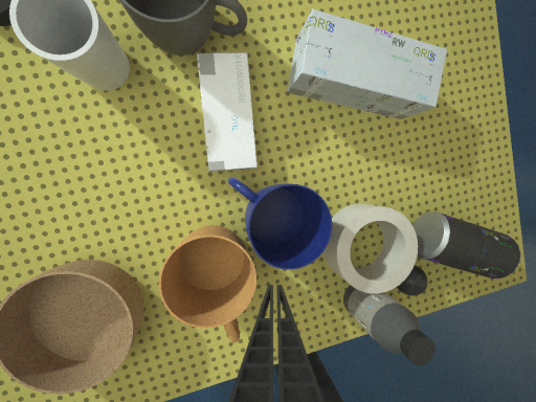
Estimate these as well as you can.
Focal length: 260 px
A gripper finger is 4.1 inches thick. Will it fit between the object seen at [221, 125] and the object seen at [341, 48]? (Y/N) N.
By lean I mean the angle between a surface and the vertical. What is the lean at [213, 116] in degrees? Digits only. 90
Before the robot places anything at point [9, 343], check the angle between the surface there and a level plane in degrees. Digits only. 89
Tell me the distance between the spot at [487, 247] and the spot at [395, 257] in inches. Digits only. 4.4
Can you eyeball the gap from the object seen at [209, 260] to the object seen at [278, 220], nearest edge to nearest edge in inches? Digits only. 0.3
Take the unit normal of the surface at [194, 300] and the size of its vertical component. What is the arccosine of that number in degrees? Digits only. 87
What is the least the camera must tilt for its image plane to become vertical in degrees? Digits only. 80
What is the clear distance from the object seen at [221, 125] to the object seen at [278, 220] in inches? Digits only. 0.5
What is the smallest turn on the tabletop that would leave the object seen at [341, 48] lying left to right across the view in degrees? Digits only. 10
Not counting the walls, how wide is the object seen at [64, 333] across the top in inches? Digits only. 5.0
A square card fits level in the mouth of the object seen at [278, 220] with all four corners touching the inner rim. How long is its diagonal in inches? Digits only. 3.3
